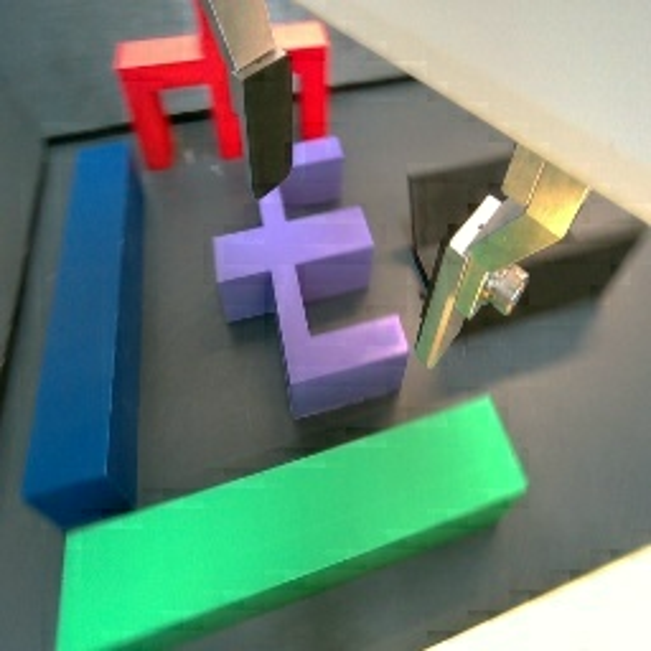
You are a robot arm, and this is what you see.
Tell me how far into the scene point <136, 372> sits, measured from the camera. (Unit: millimeters) Reply in plain English.

The camera sees point <136, 372> at a depth of 239 mm.

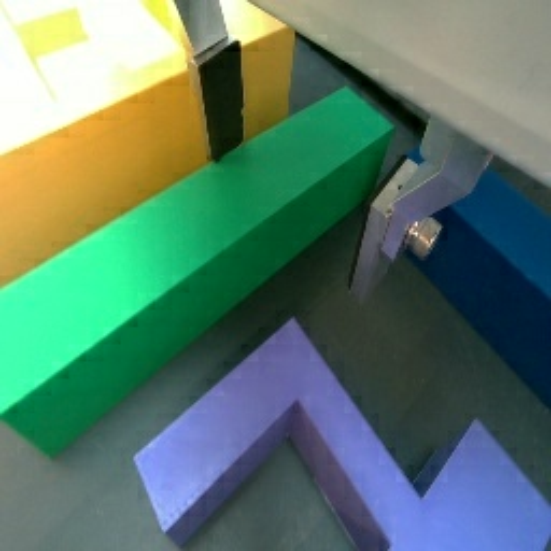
Tell me how far into the scene point <366, 95> sits, measured from the camera. (Unit: millimeters) Reply in plain English.

The camera sees point <366, 95> at a depth of 262 mm.

